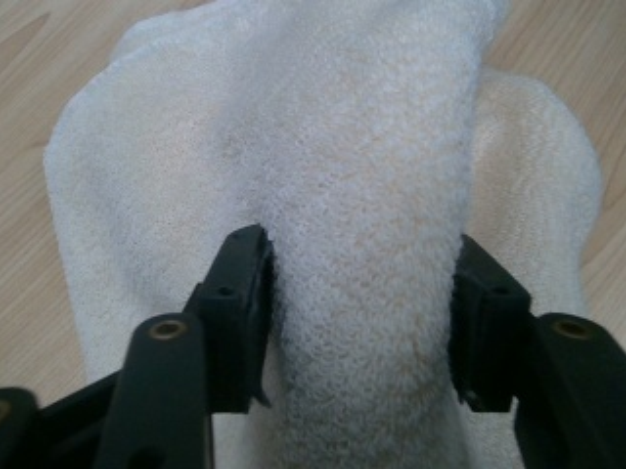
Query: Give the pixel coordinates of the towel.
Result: <357, 196>
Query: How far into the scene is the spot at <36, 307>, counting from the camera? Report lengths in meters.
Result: It's 0.175 metres away.
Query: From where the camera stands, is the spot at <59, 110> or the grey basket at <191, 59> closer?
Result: I can't see the grey basket here.
